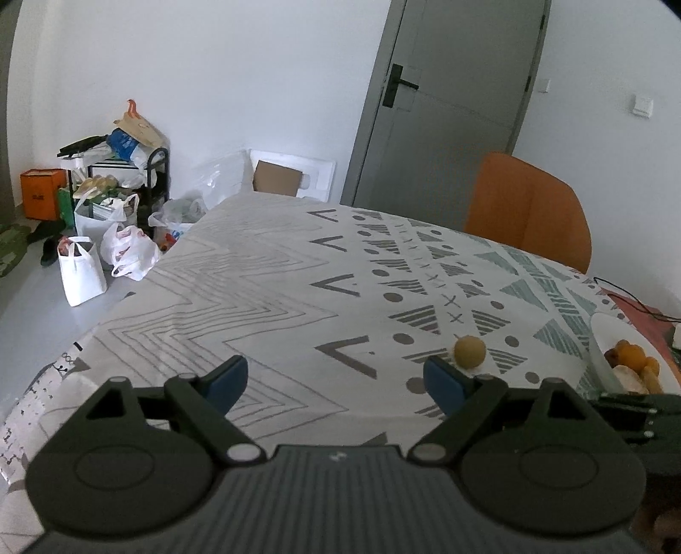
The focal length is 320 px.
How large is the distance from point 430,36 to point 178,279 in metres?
1.70

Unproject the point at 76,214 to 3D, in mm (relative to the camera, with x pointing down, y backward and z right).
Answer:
(-353, -1145, -1299)

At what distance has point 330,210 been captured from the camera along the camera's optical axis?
0.46 metres

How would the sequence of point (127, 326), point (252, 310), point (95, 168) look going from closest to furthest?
point (127, 326) → point (252, 310) → point (95, 168)

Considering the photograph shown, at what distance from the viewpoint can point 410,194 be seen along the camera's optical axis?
5.580 ft

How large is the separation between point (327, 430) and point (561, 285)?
47.8cm

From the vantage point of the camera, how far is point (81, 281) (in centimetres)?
100.3

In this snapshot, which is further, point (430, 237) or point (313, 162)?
point (313, 162)

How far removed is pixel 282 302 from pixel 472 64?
174.0 centimetres

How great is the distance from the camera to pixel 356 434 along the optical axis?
0.18 metres

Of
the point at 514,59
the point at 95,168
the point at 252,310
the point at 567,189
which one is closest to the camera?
the point at 252,310

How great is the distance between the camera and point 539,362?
0.27 metres

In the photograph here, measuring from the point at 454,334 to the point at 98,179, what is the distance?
197.1 cm

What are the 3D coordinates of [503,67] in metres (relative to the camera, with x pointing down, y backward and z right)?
(-1.208, -1.268, 0.915)

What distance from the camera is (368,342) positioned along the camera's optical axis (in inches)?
9.65

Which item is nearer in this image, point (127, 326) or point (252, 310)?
point (127, 326)

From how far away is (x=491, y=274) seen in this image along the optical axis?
400 millimetres

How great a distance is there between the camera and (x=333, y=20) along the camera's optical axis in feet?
3.81

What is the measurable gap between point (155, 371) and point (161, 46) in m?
1.85

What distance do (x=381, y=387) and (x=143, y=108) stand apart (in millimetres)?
1907

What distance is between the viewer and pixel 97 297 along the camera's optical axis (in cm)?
113.6

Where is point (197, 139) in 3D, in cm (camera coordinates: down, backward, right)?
(-79.6, -147.5, -76.9)

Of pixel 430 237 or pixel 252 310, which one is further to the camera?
pixel 430 237
